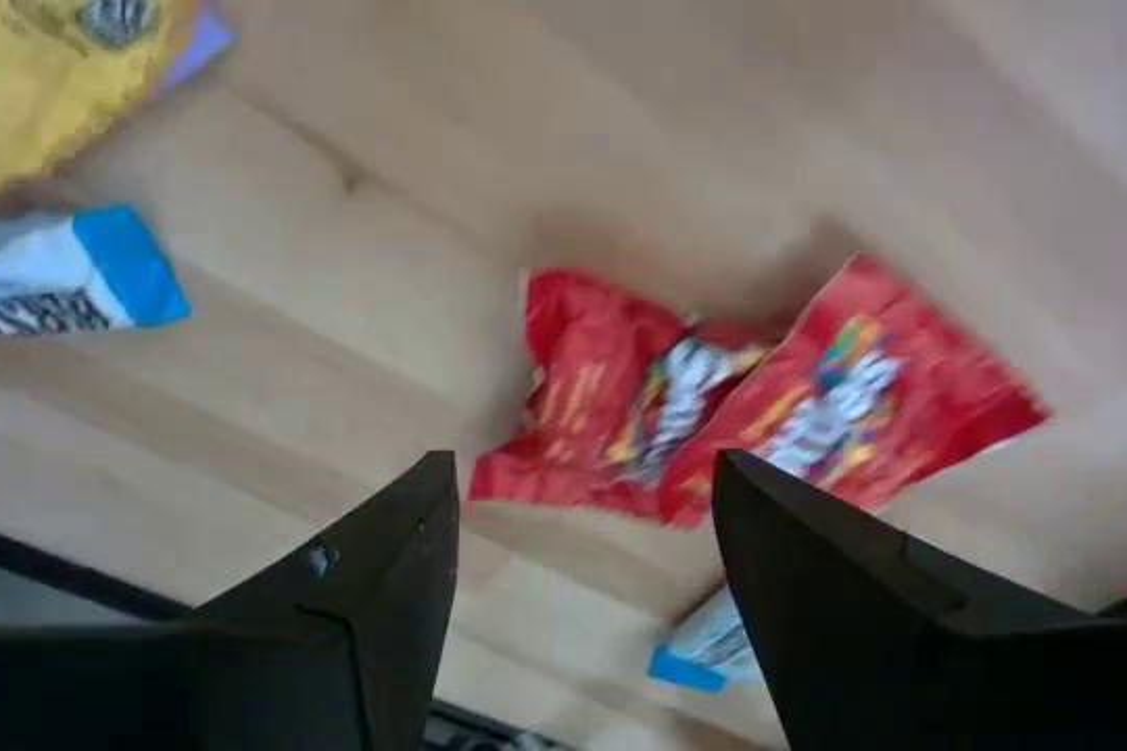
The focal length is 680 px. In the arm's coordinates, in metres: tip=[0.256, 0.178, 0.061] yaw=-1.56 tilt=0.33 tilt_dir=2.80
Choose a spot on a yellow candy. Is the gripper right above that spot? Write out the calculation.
Yellow candy: at (11, 76)
Spot straight below the gripper: (614, 304)
Gap right in the picture ≈ -0.114 m
Gap up in the picture ≈ 0.047 m
Picture right, in the arm's axes = (cos(yaw), sin(yaw)) = (cos(-1.56), sin(-1.56)) = (0.011, -1.000)
Picture up, in the arm's axes = (-sin(yaw), cos(yaw)) = (1.000, 0.011)
Move = gap right × picture right + gap up × picture up = -0.114 × (0.011, -1.000) + 0.047 × (1.000, 0.011) = (0.046, 0.115) m
New position = tip + move = (0.256, 0.178) + (0.046, 0.115) = (0.302, 0.293) m
Distance to move = √(0.046² + 0.115²) = 0.124 m
Lined up (within 0.02 m)? 0.124 ≥ 0.02, so no
